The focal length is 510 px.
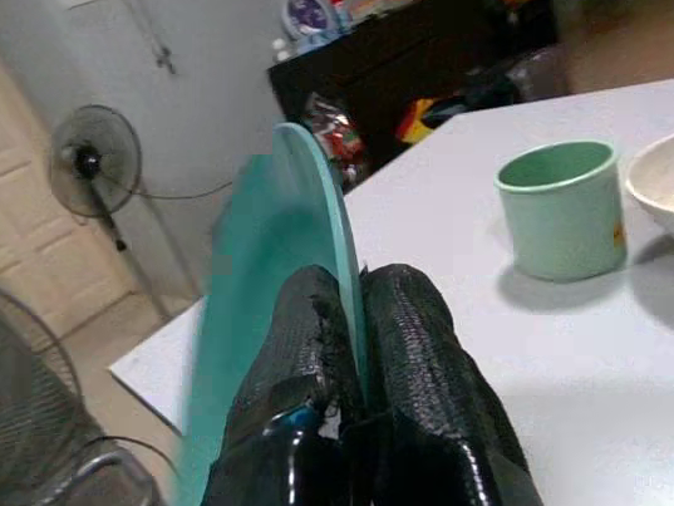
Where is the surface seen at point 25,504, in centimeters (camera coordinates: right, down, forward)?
(-45.4, 36.6, 72.2)

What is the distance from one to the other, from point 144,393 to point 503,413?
17.36 inches

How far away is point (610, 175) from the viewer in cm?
35.0

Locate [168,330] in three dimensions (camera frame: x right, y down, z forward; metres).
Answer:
(-0.186, 0.086, 0.554)

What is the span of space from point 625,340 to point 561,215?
0.09 meters

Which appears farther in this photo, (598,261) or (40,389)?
(40,389)

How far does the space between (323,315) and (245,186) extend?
0.15m

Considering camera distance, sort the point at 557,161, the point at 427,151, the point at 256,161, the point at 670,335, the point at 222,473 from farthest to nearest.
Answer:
1. the point at 427,151
2. the point at 557,161
3. the point at 670,335
4. the point at 256,161
5. the point at 222,473

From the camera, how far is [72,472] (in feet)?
2.73

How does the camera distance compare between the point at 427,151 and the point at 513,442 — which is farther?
the point at 427,151

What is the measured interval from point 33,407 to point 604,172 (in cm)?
87.8

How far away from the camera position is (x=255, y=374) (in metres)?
0.07

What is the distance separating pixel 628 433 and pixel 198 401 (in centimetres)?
21.3

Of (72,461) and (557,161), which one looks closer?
(557,161)

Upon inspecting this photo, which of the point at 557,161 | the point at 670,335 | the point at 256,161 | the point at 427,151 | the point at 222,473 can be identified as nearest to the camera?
the point at 222,473

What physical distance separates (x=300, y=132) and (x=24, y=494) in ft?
2.74

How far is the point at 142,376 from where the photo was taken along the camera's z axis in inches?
19.02

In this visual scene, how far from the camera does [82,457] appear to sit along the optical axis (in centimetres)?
86.5

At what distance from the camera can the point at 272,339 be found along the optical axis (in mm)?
71

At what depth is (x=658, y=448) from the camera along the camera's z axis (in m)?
0.25

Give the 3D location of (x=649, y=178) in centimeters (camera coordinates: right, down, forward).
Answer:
(22.0, -5.2, 36.9)

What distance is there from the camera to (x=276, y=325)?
7.5 cm

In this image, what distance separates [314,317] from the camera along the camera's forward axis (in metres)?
0.07
